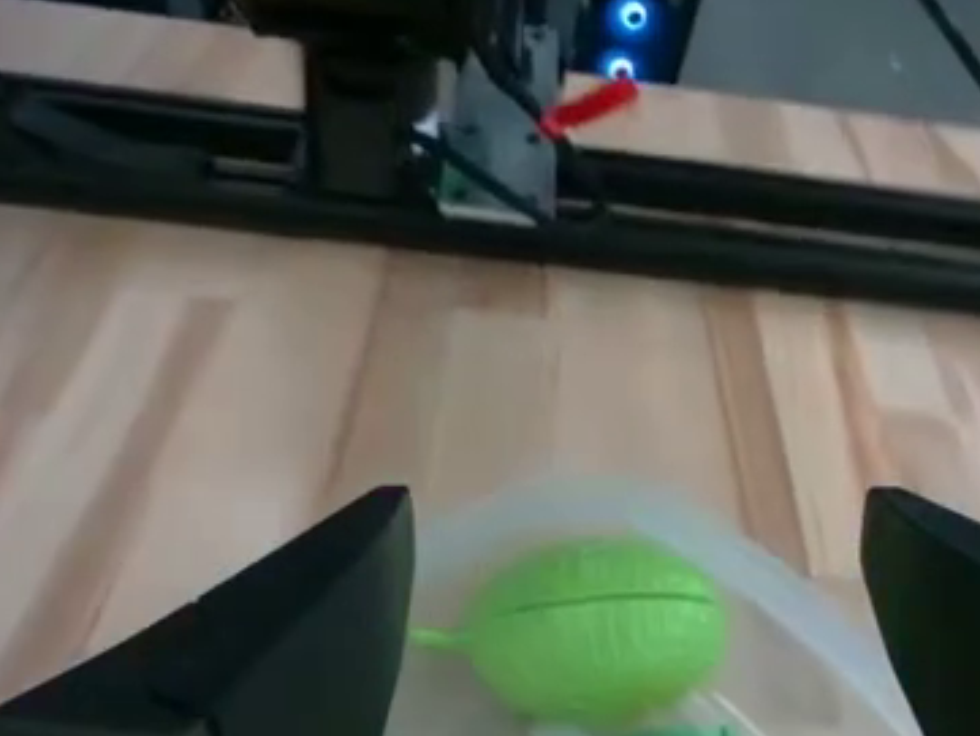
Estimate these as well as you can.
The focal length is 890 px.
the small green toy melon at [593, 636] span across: 4.5 cm.
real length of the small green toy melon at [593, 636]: 6.4 cm.
